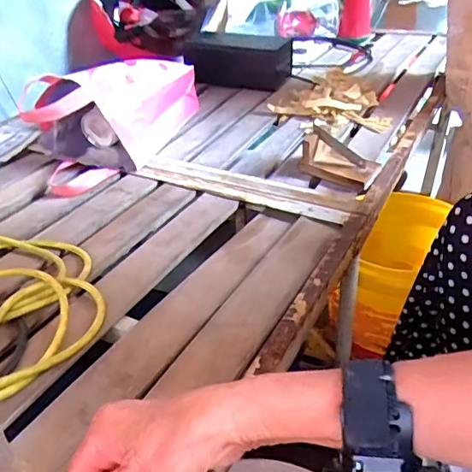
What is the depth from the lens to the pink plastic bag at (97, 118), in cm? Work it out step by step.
Opposite edges: (19, 106), (199, 106)
Real span parallel to the image plane ≈ 30.5 cm
Span in pixels = 199 − 19 = 180 px
Focal length ≈ 500 px
Depth = focal length × real span / span in pixels = 500 × 30.5 / 180 = 84.7 cm
